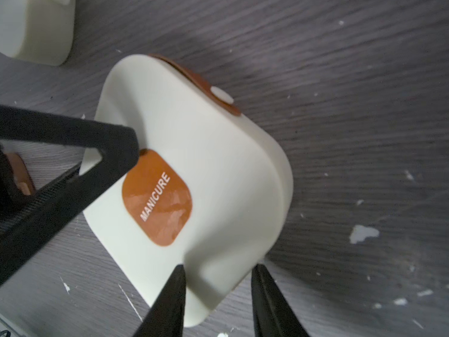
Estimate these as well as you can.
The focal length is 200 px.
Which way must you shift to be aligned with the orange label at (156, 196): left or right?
Left.
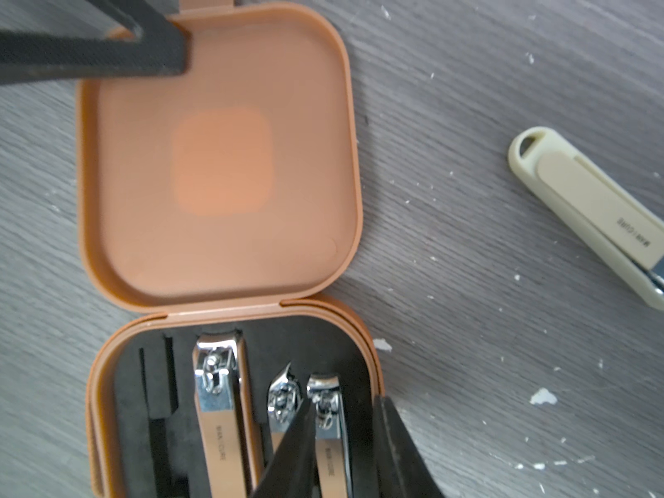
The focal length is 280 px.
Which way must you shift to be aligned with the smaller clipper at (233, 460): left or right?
Left.
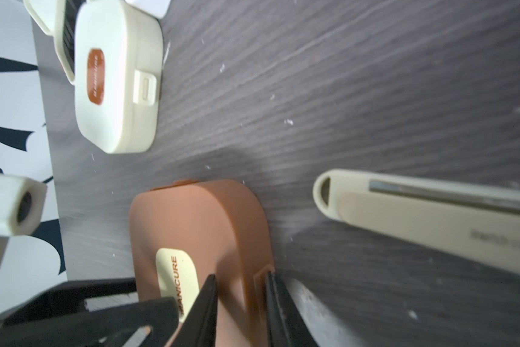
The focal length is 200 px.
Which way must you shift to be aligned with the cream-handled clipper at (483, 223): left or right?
Right.
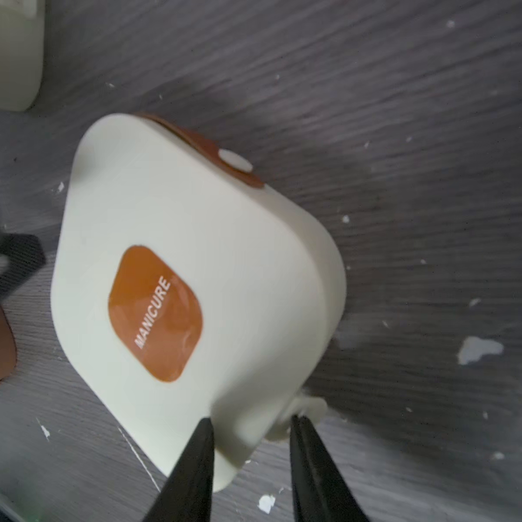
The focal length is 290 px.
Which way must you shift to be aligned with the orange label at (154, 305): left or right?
Left.
